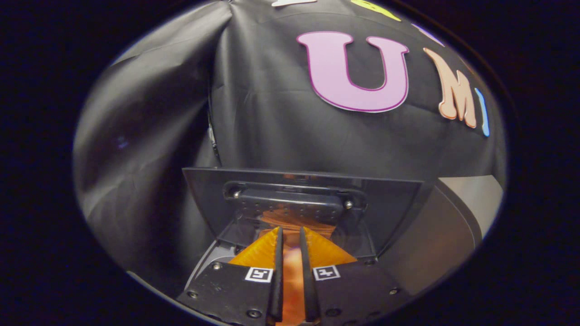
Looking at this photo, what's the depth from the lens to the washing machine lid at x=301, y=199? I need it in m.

Close to 0.157 m.

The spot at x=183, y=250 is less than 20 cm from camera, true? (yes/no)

no

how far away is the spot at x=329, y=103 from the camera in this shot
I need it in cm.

I'd say 34.1 cm.

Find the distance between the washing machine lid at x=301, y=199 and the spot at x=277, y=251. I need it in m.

0.075 m or so.

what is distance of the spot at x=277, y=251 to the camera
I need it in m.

0.092 m.

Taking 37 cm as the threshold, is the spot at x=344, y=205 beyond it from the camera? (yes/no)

no

